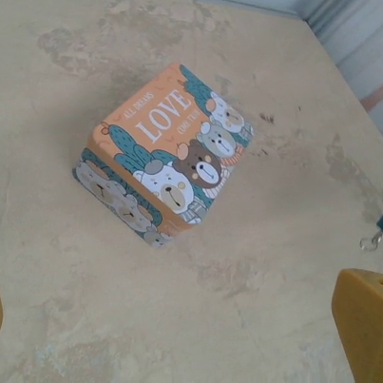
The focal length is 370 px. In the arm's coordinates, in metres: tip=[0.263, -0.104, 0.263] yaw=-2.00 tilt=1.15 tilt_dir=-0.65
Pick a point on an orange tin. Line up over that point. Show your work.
Orange tin: at (159, 155)
Spot straight below the gripper: (15, 378)
Gap right in the image ≈ 0.080 m
Gap up in the image ≈ 0.182 m
Image right, in the arm's axes = (cos(yaw), sin(yaw)) = (cos(-2.00), sin(-2.00)) = (-0.416, -0.909)
Image up, in the arm's axes = (-sin(yaw), cos(yaw)) = (0.909, -0.416)
Move = gap right × image right + gap up × image up = 0.080 × (-0.416, -0.909) + 0.182 × (0.909, -0.416) = (0.132, -0.148) m
Target = tip + move = (0.263, -0.104) + (0.132, -0.148) = (0.395, -0.252) m
Distance to move = √(0.132² + (-0.148)²) = 0.198 m
Lined up to begin with (within 0.02 m)? 0.198 ≥ 0.02, so no
